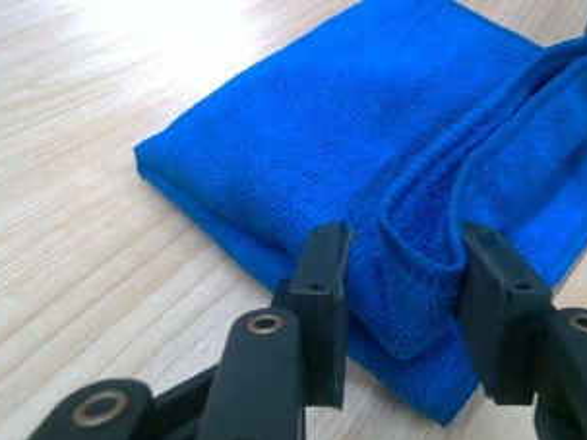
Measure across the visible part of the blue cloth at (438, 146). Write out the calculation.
Real size: about 13.9 cm
Opposite edges: (306, 36), (572, 259)
Size in pixels = sqrt((572 - 306)^2 + (259 - 36)^2) = 347 px
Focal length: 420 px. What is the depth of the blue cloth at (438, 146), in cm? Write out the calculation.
Depth = focal length * real size / size in pixels = 420 * 13.9 / 347 = 16.8 cm
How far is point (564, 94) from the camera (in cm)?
14.5
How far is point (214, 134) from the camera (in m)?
0.15
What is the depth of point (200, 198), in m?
0.14
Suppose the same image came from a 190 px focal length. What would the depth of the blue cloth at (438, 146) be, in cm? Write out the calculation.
Depth = focal length * real size / size in pixels = 190 * 13.9 / 347 = 7.6 cm
